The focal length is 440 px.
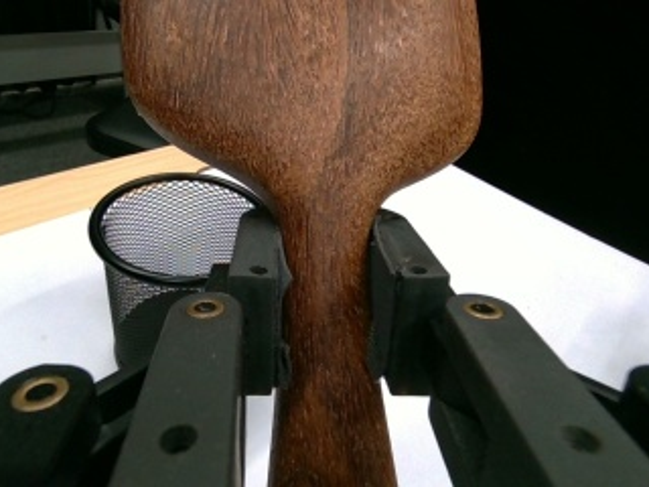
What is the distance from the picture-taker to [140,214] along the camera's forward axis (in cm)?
23.6

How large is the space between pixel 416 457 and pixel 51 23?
1.808m

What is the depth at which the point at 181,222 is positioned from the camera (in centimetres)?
25.2

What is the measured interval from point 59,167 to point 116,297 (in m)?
1.522

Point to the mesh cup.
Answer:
(161, 252)

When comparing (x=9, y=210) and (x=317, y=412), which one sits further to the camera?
(x=9, y=210)

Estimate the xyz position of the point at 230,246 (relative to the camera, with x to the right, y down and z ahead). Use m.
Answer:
(-0.055, 0.002, 0.253)

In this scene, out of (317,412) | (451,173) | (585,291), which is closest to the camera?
(317,412)

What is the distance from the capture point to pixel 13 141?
4.996 feet

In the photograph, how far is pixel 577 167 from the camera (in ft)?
2.364

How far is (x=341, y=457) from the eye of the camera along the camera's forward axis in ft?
0.254

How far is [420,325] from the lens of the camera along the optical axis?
3.01 inches

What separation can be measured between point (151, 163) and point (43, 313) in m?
0.239

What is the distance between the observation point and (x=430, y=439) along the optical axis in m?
0.261

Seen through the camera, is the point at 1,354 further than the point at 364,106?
Yes

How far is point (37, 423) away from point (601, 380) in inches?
14.54

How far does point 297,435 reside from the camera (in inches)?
3.16

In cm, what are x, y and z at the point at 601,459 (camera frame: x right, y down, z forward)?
(2.9, 2.2, 4.8)
